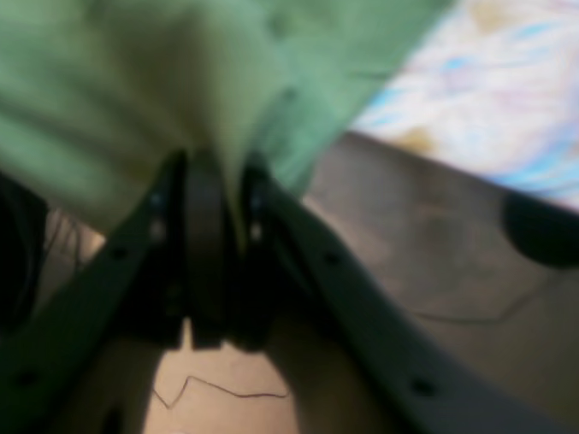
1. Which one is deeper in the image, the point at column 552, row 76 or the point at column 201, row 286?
the point at column 552, row 76
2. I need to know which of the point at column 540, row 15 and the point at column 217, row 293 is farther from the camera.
the point at column 540, row 15
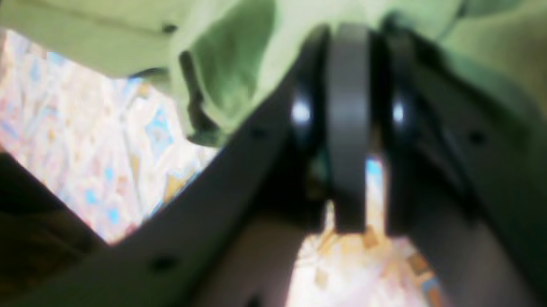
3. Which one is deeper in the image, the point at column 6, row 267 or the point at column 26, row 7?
the point at column 6, row 267
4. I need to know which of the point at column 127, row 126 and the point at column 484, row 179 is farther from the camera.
the point at column 127, row 126
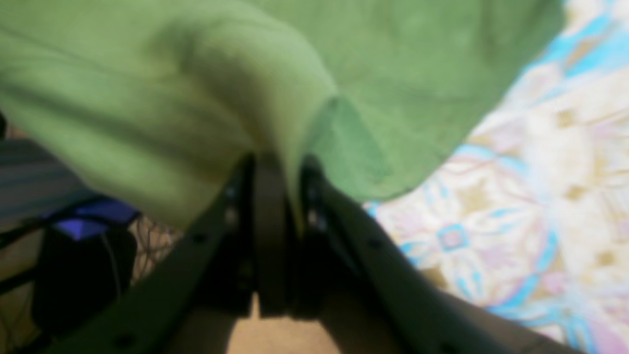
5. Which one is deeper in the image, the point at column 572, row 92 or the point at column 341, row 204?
the point at column 572, row 92
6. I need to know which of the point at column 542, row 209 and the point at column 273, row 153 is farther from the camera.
the point at column 542, row 209
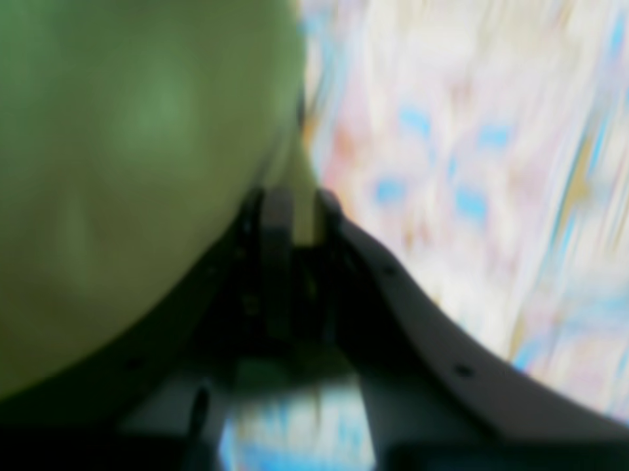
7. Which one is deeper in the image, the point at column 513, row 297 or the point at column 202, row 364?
the point at column 513, row 297
